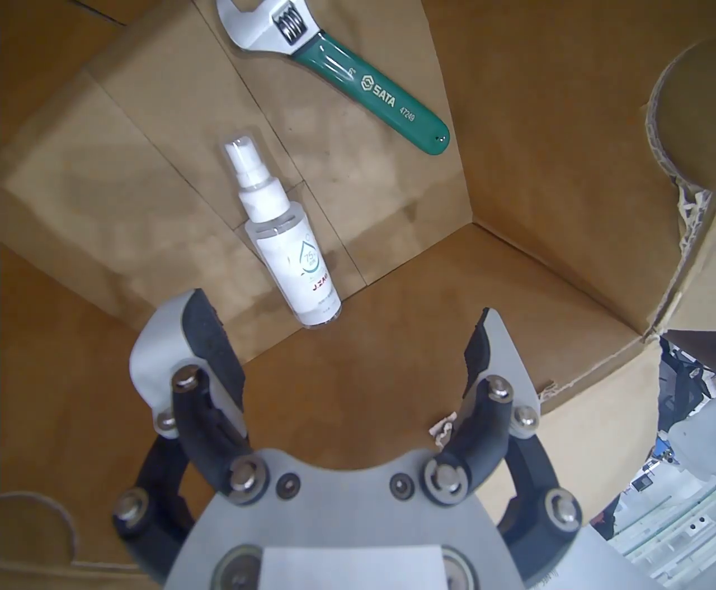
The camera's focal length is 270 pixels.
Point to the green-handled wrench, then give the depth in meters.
(358, 83), 0.150 m

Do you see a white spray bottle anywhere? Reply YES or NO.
YES

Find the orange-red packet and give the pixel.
The camera can't see the orange-red packet from here.

